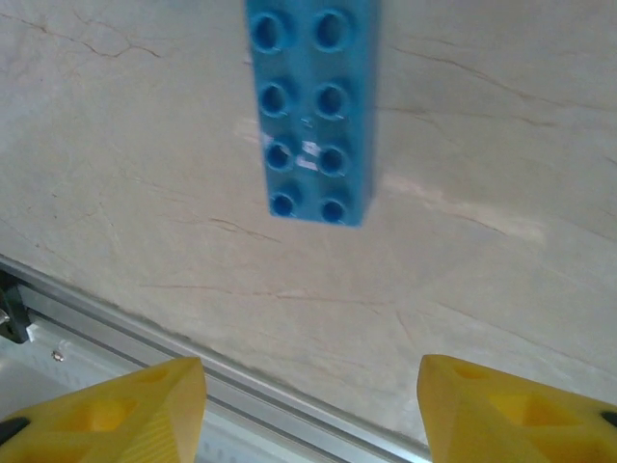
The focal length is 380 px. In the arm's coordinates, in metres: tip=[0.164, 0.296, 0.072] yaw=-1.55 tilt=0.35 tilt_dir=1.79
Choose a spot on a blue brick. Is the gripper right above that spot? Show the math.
Blue brick: pixel (313, 47)
Going straight down, the gripper lands at: (365, 245)
Error right in the image ≈ -0.012 m
Error up in the image ≈ 0.070 m
Image right, in the arm's axes = (cos(yaw), sin(yaw)) = (cos(-1.55), sin(-1.55)) = (0.021, -1.000)
Image up, in the arm's axes = (-sin(yaw), cos(yaw)) = (1.000, 0.021)
Move = error right · image right + error up · image up = -0.012 · (0.021, -1.000) + 0.070 · (1.000, 0.021) = (0.070, 0.013) m
New position = tip + move = (0.164, 0.296) + (0.070, 0.013) = (0.234, 0.309) m
Length of the move = √(0.070² + 0.013²) = 0.071 m
Lined up (within 0.02 m)? 0.071 ≥ 0.02, so no
